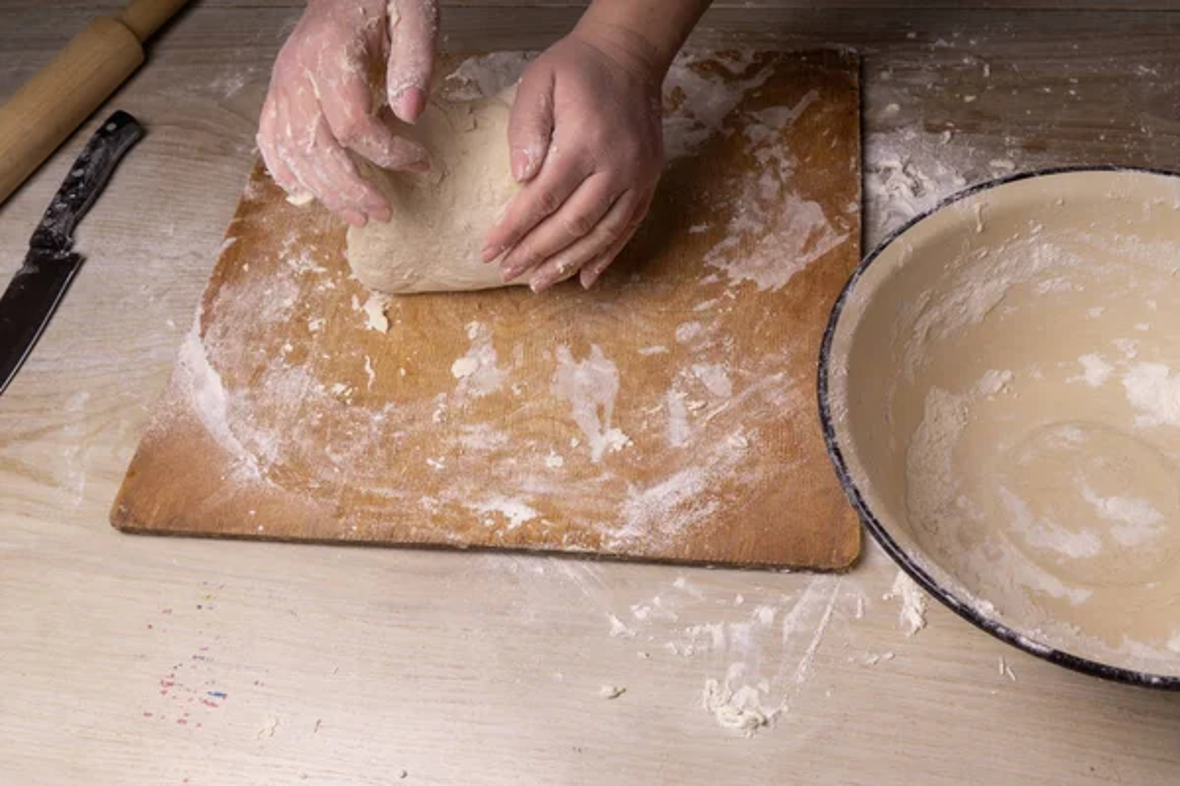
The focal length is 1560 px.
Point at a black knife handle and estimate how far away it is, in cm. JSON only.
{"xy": [85, 181], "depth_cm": 106.7}
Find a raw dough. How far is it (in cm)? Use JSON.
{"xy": [441, 205], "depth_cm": 92.3}
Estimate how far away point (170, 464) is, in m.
0.926
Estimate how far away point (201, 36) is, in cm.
118.5
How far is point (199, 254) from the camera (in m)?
1.039
